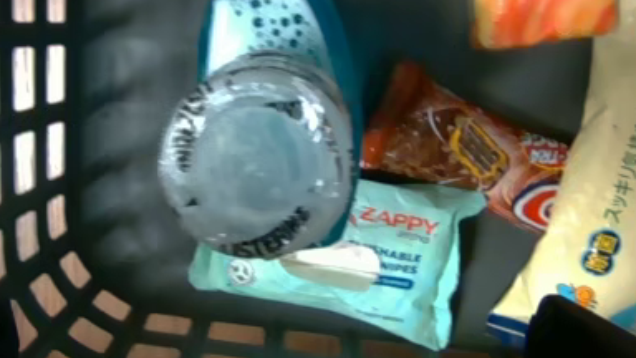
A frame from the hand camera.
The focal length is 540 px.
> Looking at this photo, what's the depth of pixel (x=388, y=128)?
24.4 centimetres.
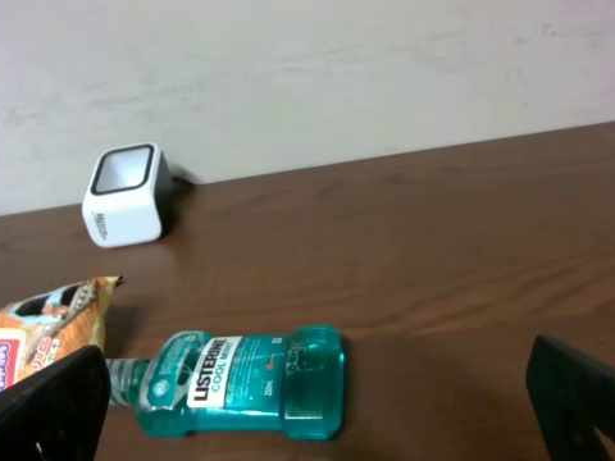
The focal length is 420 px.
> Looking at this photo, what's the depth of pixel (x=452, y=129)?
57.2 centimetres.
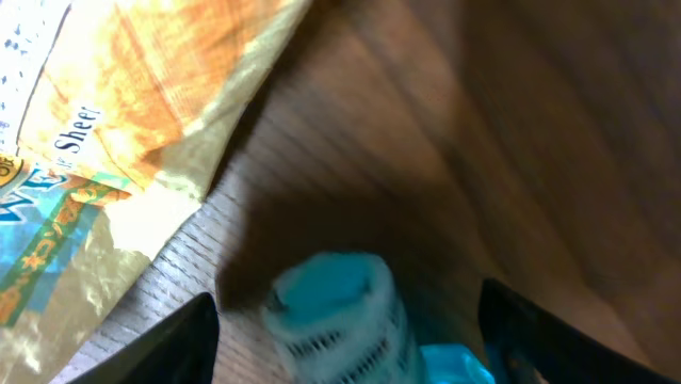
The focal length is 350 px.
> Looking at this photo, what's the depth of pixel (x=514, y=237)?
10.6 centimetres.
